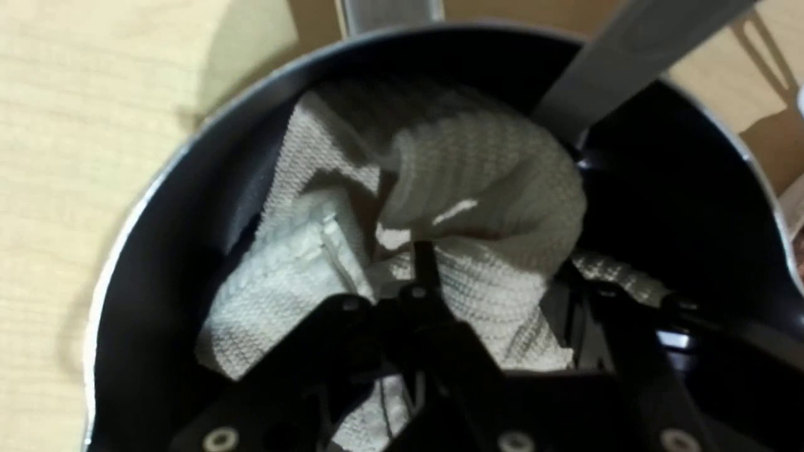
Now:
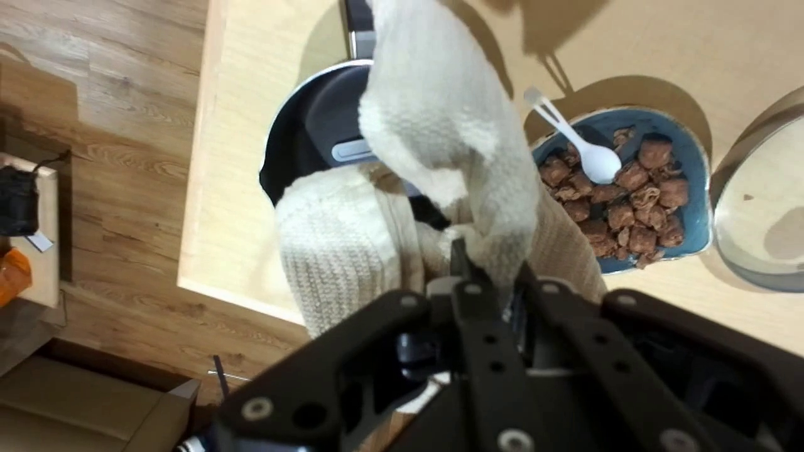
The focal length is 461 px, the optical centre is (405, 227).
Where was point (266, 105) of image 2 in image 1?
[120, 222]
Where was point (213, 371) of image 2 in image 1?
out of view
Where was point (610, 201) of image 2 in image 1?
out of view
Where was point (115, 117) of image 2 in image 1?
out of view
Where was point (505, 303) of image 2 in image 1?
on the gripper
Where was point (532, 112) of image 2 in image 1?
hidden
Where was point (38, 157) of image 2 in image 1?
out of view
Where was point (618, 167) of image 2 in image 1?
out of view
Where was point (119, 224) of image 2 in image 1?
out of view
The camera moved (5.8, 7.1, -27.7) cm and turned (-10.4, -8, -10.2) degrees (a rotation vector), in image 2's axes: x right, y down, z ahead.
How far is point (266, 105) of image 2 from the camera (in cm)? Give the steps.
Match in image 1: (120, 222)
Lens distortion: small
With the camera's turn undone = (120, 222) rotated by (10.4, 8, 10.2) degrees = (208, 98)
Shift in x = 208 - 266 = -58 px
Pixels from centre = 208 - 405 = -197 px
Depth = (focal length * move right - pixels from centre * move ahead) / shift = (461 * 5.8 - (-197) * (-27.7)) / (-58) = (2673.8 - 5456.9) / (-58) = -2783.1 / (-58) = 48.0 cm
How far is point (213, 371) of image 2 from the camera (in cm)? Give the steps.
Match in image 1: out of view, so can't triangulate
Depth ~ 173.4 cm
